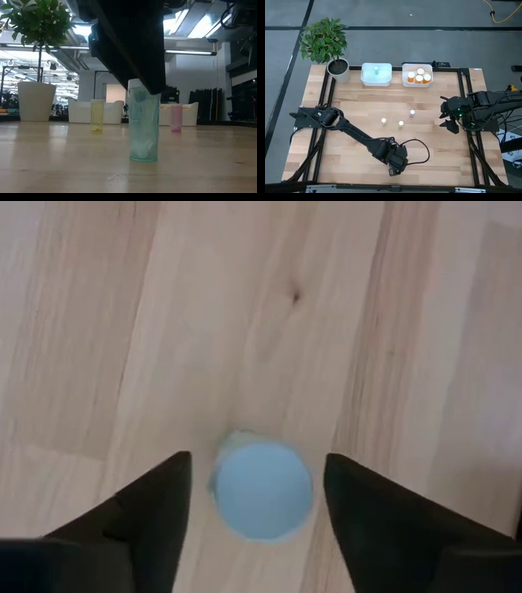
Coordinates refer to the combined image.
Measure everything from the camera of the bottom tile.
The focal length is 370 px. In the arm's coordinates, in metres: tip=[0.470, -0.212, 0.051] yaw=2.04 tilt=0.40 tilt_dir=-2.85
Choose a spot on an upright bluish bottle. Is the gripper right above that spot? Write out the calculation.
Upright bluish bottle: at (259, 485)
Spot straight below the gripper: (259, 472)
Error right in the picture ≈ -0.001 m
Error up in the picture ≈ -0.002 m
Picture right, in the arm's axes = (cos(yaw), sin(yaw)) = (cos(2.04), sin(2.04)) = (-0.452, 0.892)
Picture up, in the arm's axes = (-sin(yaw), cos(yaw)) = (-0.892, -0.452)
Move = error right × picture right + error up × picture up = -0.001 × (-0.452, 0.892) + (-0.002) × (-0.892, -0.452) = (0.002, 0.000) m
New position = tip + move = (0.470, -0.212) + (0.002, 0.000) = (0.472, -0.212) m
Distance to move = √(0.002² + 0.000²) = 0.002 m
Lined up (within 0.02 m)? 0.002 < 0.02, so yes
